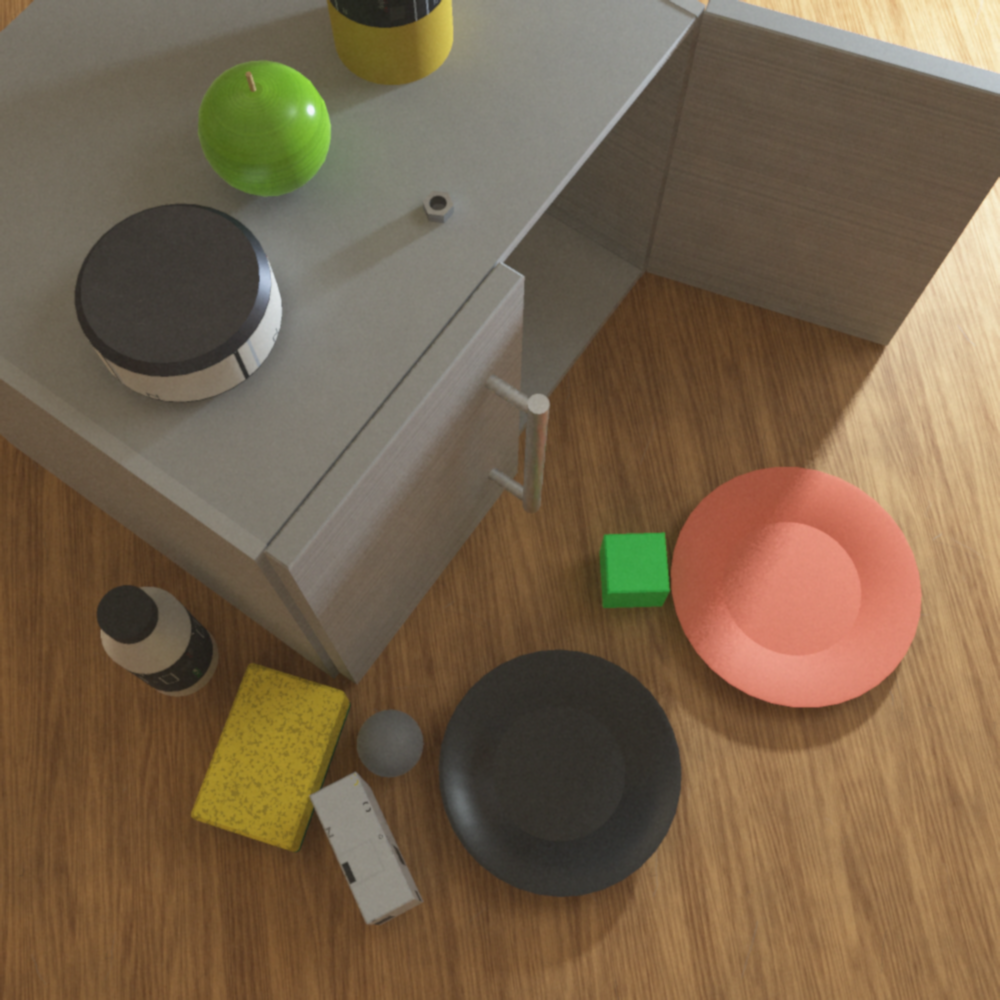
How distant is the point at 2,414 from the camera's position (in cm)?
67.0

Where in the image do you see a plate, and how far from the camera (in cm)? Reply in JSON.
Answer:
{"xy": [796, 587], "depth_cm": 76.4}

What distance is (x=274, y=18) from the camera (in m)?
0.60

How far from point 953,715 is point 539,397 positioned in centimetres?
35.5

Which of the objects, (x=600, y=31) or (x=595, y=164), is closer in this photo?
(x=600, y=31)

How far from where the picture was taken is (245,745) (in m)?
0.70

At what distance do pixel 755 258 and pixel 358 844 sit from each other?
446 millimetres

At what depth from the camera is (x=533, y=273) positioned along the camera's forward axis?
83.8 centimetres

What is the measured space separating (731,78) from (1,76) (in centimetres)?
37.6

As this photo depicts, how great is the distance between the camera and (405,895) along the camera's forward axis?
63.0cm

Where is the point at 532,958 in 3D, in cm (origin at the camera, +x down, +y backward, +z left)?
(26.7, -69.3, -1.9)

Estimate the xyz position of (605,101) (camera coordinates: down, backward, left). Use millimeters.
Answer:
(-196, -586, -52)

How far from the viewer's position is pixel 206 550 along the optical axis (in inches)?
23.33

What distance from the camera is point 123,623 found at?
2.097 feet

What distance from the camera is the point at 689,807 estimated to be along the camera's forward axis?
722mm

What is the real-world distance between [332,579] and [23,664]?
0.29 m

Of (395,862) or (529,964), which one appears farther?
(529,964)

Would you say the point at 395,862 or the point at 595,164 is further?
the point at 595,164

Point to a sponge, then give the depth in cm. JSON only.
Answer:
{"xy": [272, 757], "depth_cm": 69.7}
